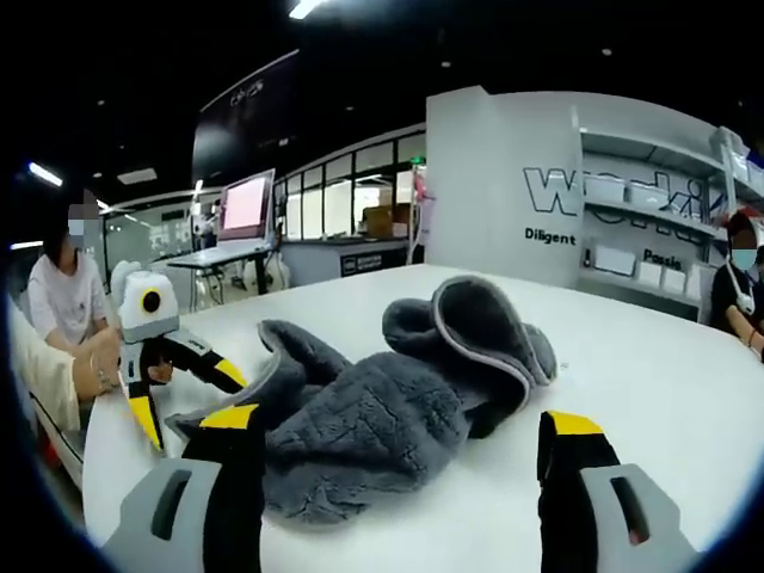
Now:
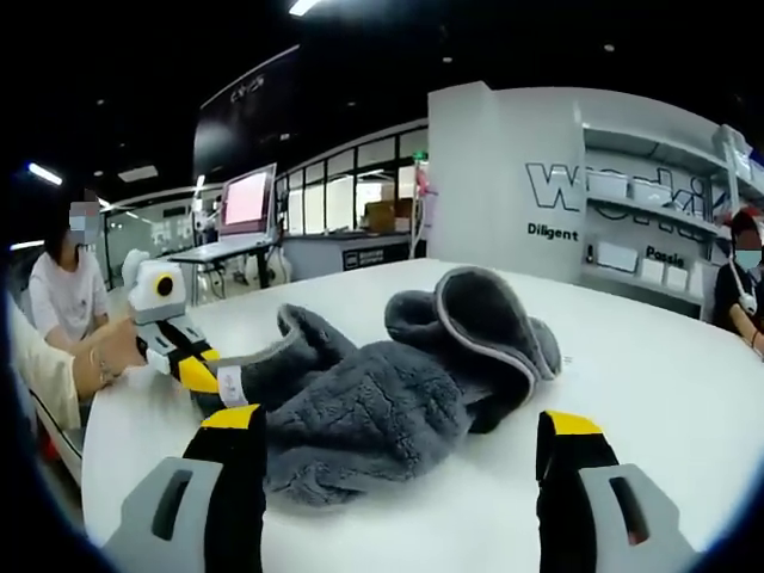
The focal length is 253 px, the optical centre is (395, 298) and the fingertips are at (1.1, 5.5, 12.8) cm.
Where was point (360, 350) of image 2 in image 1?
[355, 365]
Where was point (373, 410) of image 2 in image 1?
[376, 425]
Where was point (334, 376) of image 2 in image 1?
[333, 393]
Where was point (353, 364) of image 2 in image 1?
[350, 380]
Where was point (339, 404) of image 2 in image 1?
[340, 421]
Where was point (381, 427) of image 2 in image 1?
[386, 443]
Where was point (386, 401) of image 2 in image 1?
[389, 416]
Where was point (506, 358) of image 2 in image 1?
[502, 365]
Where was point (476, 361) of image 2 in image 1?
[473, 368]
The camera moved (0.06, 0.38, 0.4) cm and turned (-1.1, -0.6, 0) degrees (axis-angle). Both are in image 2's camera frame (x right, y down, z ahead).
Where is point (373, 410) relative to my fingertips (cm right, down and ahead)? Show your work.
Same point in image 1: (376, 425)
Lens distortion: small
With the camera's turn undone = (376, 425) rotated by (1.1, 0.6, 0) degrees = (379, 419)
Parallax in y = 419 - 410 = 9 px, too small to triangulate
Depth ≈ 14.1 cm
Right of the camera ≈ -1.4 cm
Down from the camera ≈ 6.7 cm
From the fingertips = (right, down, depth) - fingertips = (-1.4, 6.7, 14.1) - (1.1, 5.5, 12.8) = (-2.5, 1.2, 1.3) cm
Would closing now pinch that exact spot? maybe
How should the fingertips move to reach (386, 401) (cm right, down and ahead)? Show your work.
Same point in image 1: (389, 416)
Lens distortion: small
With the camera's turn undone = (389, 416) rotated by (1.1, 0.6, 0) degrees = (392, 410)
Parallax in y = 410 - 401 = 9 px, too small to triangulate
Depth ≈ 14.4 cm
Right of the camera ≈ -0.6 cm
Down from the camera ≈ 6.3 cm
From the fingertips = (right, down, depth) - fingertips = (-0.6, 6.3, 14.4) - (1.1, 5.5, 12.8) = (-1.7, 0.8, 1.6) cm
Would closing now pinch that exact spot? no
